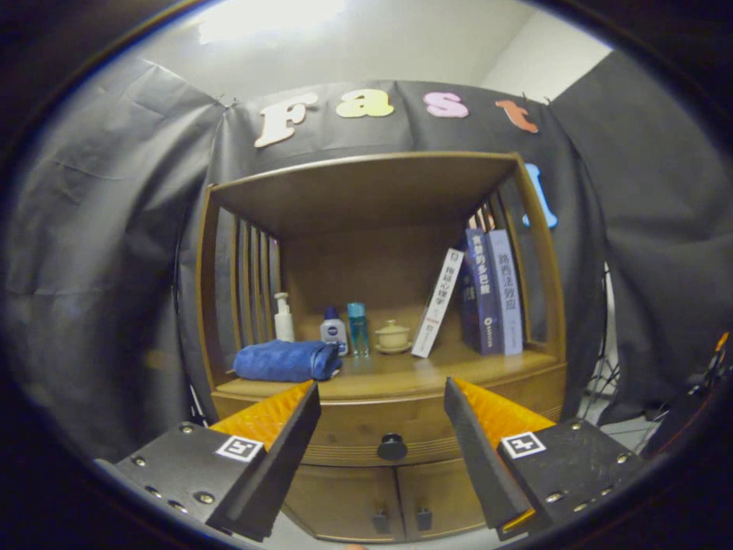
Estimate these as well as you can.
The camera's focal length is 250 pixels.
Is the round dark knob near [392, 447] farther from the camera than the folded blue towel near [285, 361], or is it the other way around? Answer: The folded blue towel
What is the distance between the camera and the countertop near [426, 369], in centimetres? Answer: 38.6 cm
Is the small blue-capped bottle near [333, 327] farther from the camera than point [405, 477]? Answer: Yes
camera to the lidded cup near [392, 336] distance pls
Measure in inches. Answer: 21.7 in
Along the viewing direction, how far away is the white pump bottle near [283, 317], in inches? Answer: 22.8 in
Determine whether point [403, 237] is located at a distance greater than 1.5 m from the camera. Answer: No
